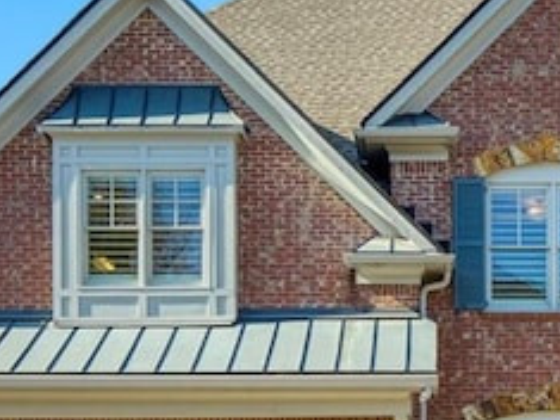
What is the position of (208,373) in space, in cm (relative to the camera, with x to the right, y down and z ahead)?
(-83, 189, 1531)

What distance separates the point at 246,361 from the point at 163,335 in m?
1.36

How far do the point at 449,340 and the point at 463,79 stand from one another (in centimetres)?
356

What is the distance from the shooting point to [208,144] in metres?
17.1

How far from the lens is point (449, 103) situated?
1796 centimetres

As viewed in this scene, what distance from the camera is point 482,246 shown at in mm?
17611

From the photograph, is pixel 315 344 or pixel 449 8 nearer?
pixel 315 344

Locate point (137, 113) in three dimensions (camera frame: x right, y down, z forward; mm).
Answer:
(-1806, -1218, 17172)

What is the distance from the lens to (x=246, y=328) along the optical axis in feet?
54.2

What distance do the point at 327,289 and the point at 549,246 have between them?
314cm

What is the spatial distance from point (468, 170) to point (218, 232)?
3.54m

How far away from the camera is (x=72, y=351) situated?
16.0 m

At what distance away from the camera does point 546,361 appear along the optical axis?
17321mm

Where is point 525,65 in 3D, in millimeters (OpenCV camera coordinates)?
(3353, -1971, 17973)

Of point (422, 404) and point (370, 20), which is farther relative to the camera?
point (370, 20)

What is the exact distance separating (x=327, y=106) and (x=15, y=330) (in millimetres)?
6076

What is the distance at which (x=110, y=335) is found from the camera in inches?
649

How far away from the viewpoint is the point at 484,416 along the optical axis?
17198 millimetres

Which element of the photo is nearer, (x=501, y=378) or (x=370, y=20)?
(x=501, y=378)

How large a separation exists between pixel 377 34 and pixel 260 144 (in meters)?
5.04

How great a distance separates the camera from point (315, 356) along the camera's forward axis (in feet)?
51.4
